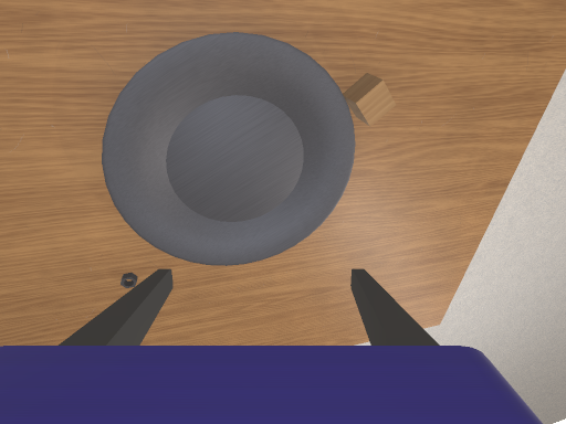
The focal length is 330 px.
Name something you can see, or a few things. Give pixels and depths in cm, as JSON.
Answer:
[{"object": "cube", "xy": [369, 98], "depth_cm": 31.0}, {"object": "nut", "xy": [127, 283], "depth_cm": 38.6}, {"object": "plate", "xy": [228, 149], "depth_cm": 32.8}]

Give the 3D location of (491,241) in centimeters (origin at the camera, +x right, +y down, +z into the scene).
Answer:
(104.9, 14.7, 163.9)

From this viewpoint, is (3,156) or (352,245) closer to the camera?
(3,156)

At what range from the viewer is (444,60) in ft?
1.129

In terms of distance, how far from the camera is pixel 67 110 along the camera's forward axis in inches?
10.82

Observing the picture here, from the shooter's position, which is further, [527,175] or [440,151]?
[527,175]

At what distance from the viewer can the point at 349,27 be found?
0.300 meters

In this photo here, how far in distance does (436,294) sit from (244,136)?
1.556ft

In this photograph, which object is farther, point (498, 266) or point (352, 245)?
point (498, 266)

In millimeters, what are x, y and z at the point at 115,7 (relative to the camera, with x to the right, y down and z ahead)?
(-126, -155, 246)

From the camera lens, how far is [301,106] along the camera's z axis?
0.319 m

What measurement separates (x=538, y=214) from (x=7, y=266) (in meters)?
2.026

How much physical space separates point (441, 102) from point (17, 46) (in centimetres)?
40.1

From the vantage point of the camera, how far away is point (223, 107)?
304 mm

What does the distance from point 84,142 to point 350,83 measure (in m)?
0.259

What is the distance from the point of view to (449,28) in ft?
1.070

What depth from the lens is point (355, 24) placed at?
0.984 feet

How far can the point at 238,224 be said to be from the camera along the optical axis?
1.251 ft
